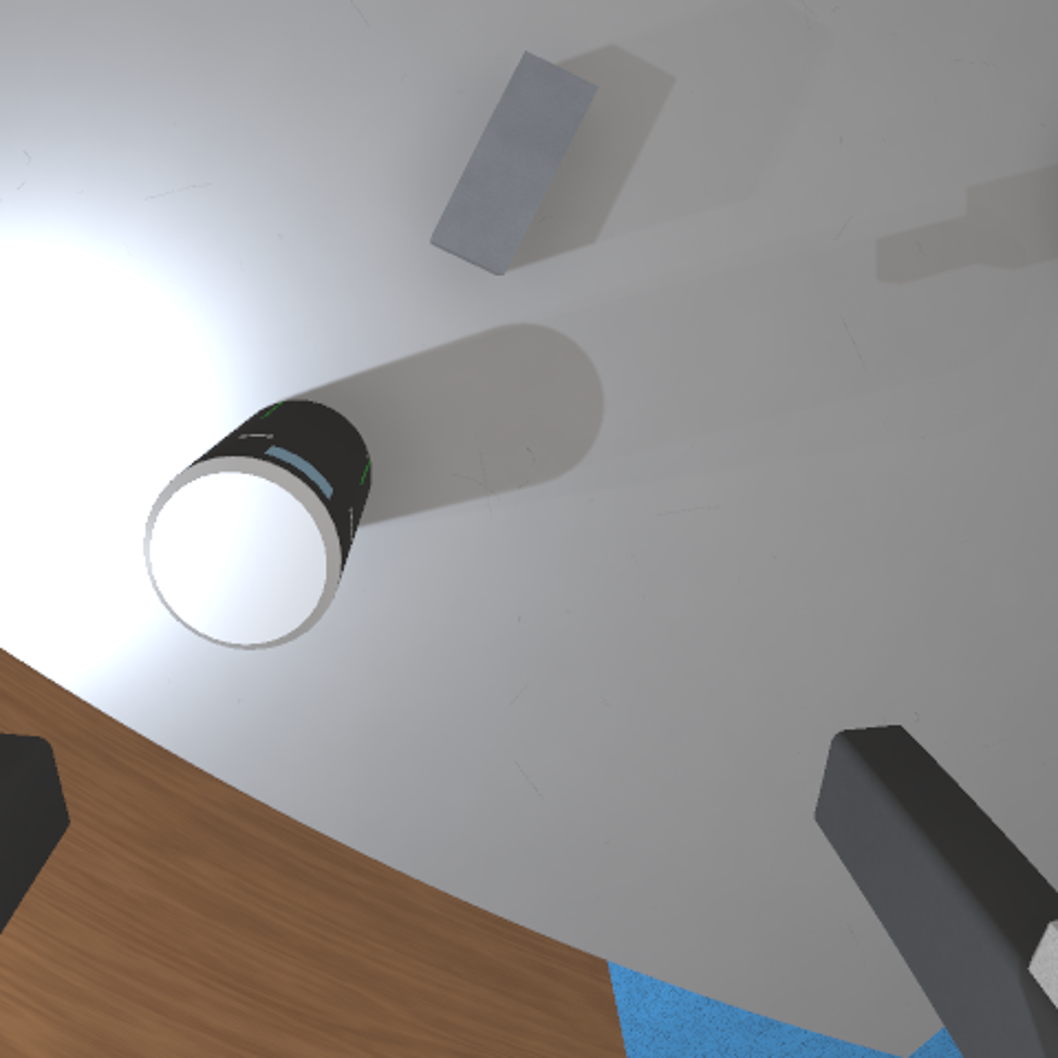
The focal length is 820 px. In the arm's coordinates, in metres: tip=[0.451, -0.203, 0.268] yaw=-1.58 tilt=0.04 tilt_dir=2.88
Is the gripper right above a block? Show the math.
Block: at (514, 164)
Going straight down, the gripper lands at: (444, 424)
Offset right in the picture ≈ 0.027 m
Offset up in the picture ≈ 0.108 m
Picture right, in the arm's axes = (cos(yaw), sin(yaw)) = (cos(-1.58), sin(-1.58)) = (-0.009, -1.000)
Picture up, in the arm's axes = (-sin(yaw), cos(yaw)) = (1.000, -0.009)
Move = offset right × picture right + offset up × picture up = 0.027 × (-0.009, -1.000) + 0.108 × (1.000, -0.009) = (0.108, -0.028) m
New position = tip + move = (0.451, -0.203) + (0.108, -0.028) = (0.559, -0.231) m
Length of the move = √(0.108² + (-0.028)²) = 0.112 m
Lined up (within 0.02 m)? 0.112 ≥ 0.02, so no
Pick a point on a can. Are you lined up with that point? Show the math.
Can: at (261, 527)
Going straight down, the gripper lands at: (444, 424)
Offset right in the picture ≈ -0.057 m
Offset up in the picture ≈ -0.010 m
Picture right, in the arm's axes = (cos(yaw), sin(yaw)) = (cos(-1.58), sin(-1.58)) = (-0.009, -1.000)
Picture up, in the arm's axes = (-sin(yaw), cos(yaw)) = (1.000, -0.009)
Move = offset right × picture right + offset up × picture up = -0.057 × (-0.009, -1.000) + (-0.010) × (1.000, -0.009) = (-0.009, 0.057) m
New position = tip + move = (0.451, -0.203) + (-0.009, 0.057) = (0.442, -0.146) m
Length of the move = √((-0.009)² + 0.057²) = 0.058 m
Lined up (within 0.02 m)? 0.058 ≥ 0.02, so no
